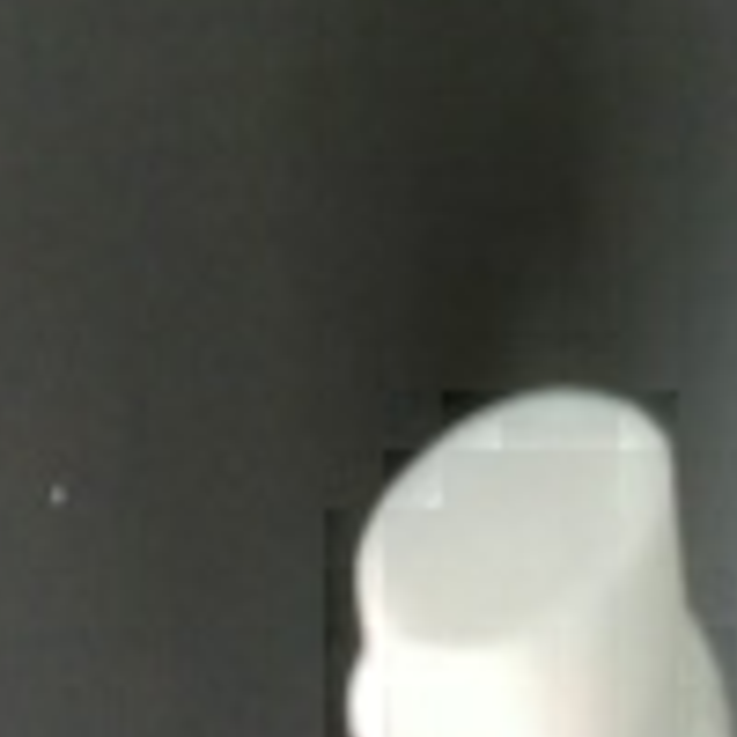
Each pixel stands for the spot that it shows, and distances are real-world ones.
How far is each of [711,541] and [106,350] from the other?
68 mm

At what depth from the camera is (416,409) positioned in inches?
5.08

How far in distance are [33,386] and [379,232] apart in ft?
0.12

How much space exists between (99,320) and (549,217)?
0.05m

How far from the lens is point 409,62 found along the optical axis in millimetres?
124

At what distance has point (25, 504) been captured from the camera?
0.13 metres

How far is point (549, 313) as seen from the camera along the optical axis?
12.7 centimetres

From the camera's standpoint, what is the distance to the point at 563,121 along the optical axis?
12.4 cm

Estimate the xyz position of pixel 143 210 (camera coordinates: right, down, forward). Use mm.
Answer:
(-23, -10, 126)

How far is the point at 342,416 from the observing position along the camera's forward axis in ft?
0.42

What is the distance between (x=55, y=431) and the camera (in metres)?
0.13

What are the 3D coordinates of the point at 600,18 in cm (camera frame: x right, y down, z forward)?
(2.5, -2.1, 12.3)

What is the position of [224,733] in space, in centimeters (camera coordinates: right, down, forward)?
(-1.6, 2.3, 13.4)

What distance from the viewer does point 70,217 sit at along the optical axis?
127 millimetres

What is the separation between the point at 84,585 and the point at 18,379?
14 millimetres

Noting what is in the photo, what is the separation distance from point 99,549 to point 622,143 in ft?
0.20

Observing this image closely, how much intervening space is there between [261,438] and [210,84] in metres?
0.02

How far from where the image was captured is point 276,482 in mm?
130
